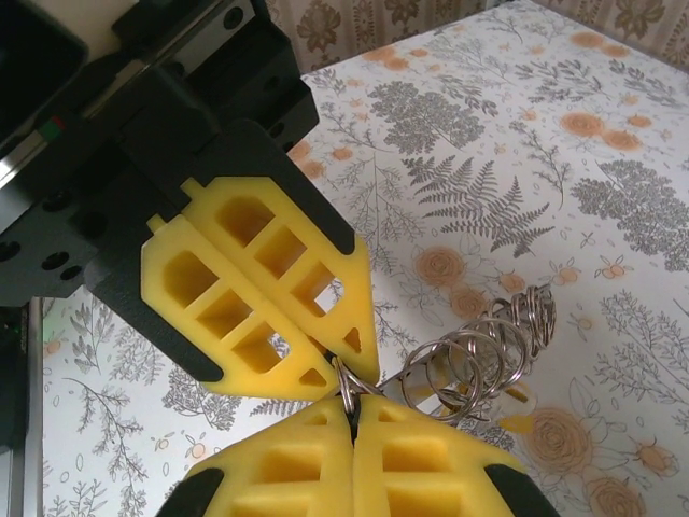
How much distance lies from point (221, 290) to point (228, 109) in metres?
0.06

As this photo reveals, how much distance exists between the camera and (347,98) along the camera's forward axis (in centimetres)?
51.2

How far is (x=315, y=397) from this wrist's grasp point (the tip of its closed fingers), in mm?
13

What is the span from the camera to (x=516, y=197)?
0.38m

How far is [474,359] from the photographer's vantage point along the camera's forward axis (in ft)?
0.42

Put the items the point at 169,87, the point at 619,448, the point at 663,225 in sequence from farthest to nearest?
1. the point at 663,225
2. the point at 619,448
3. the point at 169,87

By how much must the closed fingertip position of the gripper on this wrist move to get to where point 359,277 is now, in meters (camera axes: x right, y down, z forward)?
(0.002, -0.031, 0.007)

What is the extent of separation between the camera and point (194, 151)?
0.296ft

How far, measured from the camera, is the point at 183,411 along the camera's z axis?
29.5cm

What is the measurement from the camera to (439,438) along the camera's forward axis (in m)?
0.07

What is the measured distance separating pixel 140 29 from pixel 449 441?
0.11 metres

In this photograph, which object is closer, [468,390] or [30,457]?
[468,390]

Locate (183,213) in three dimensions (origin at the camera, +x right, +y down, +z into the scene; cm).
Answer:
(-3.6, -1.0, 9.2)

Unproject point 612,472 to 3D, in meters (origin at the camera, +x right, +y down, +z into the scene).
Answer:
(0.155, 0.125, 0.243)

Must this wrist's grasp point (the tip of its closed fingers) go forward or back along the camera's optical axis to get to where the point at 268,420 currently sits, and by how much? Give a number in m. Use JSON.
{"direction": "forward", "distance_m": 0.192}

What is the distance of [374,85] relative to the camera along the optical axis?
522 mm

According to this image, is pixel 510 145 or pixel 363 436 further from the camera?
pixel 510 145

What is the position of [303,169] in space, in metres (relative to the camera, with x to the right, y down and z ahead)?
(-0.047, -0.093, 0.440)

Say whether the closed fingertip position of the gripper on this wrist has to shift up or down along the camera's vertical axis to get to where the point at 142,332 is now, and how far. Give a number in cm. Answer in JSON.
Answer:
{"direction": "up", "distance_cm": 1.9}

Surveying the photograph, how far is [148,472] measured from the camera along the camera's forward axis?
10.75 inches

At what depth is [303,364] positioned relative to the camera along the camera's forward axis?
100mm

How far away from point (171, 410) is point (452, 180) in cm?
31.0

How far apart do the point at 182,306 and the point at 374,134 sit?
1.320ft

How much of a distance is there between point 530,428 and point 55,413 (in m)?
0.33

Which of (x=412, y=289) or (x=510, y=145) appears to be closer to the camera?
(x=412, y=289)

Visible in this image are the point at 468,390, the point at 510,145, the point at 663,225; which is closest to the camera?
the point at 468,390

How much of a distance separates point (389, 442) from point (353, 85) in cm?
52.1
